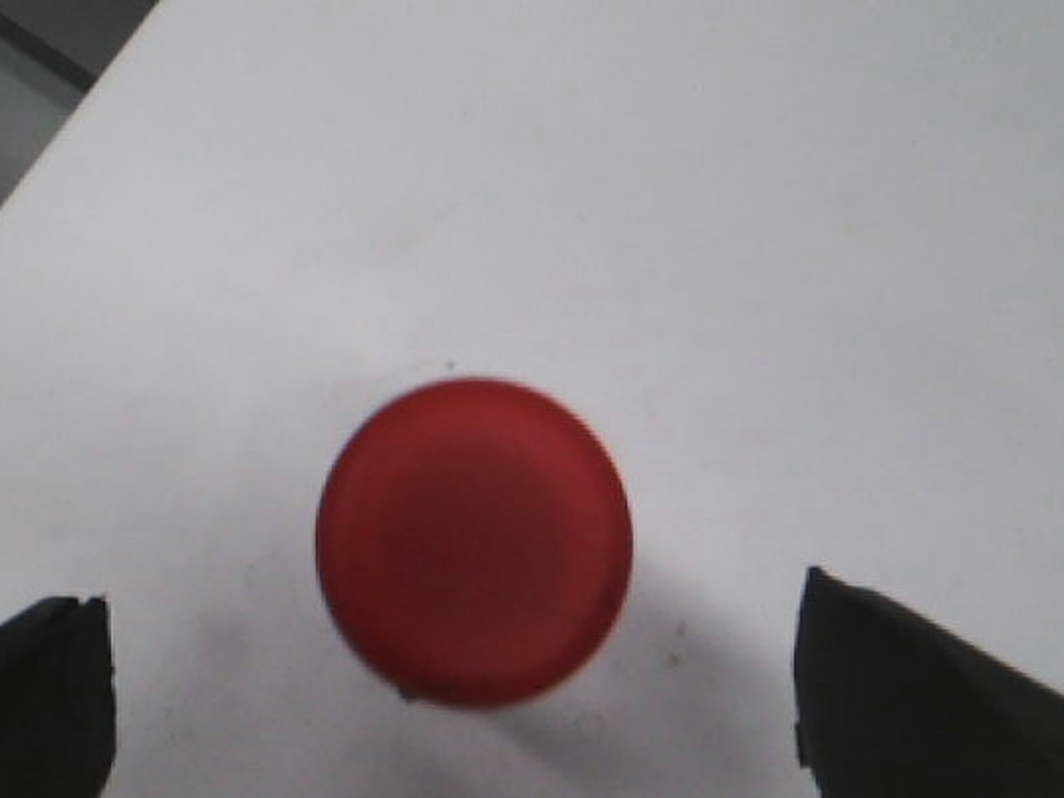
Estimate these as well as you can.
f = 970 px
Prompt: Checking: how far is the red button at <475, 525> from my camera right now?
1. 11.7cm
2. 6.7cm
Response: 1

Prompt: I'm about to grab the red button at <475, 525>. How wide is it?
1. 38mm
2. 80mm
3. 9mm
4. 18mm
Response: 1

